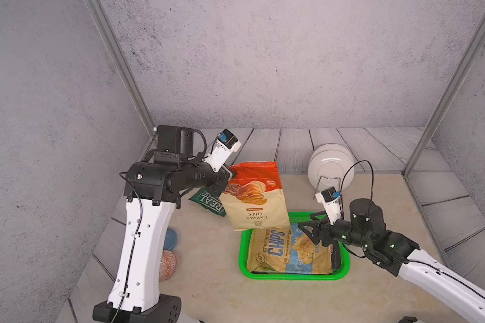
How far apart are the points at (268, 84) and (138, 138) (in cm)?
55.9
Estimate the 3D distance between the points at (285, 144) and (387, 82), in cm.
47.1
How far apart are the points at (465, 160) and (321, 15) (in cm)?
70.5
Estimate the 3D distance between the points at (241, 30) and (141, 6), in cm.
30.2
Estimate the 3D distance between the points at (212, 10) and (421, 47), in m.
0.697
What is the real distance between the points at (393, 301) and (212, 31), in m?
1.082
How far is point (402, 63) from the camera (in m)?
0.879
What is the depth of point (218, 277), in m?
0.895
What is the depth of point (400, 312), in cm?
81.7
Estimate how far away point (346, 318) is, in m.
0.807
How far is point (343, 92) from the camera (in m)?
0.954
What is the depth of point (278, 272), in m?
0.833
